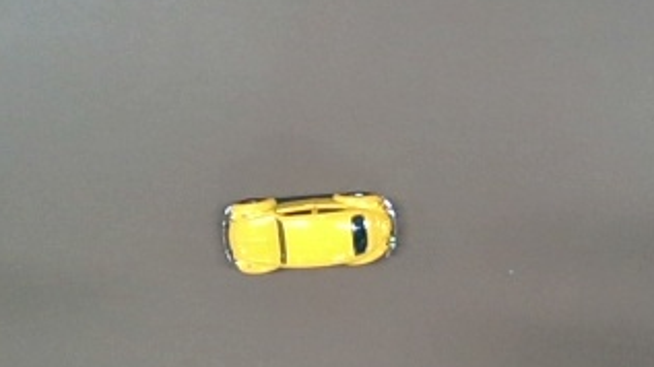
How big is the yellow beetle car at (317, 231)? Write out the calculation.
True size ≈ 11.1 cm
Edge pixels: (223, 238), (394, 227)
Apparent size = √((394 − 223)² + (238 − 227)²) = 171 px
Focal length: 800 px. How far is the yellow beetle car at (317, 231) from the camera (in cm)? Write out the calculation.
Depth = focal length × true size ÷ apparent size = 800 × 11.1 ÷ 171 = 51.9 cm
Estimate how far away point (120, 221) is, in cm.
53.5
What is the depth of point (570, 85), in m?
0.522
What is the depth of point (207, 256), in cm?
54.0
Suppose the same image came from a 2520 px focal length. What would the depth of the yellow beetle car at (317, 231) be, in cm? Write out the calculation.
Depth = focal length × true size ÷ apparent size = 2520 × 11.1 ÷ 171 = 163.6 cm
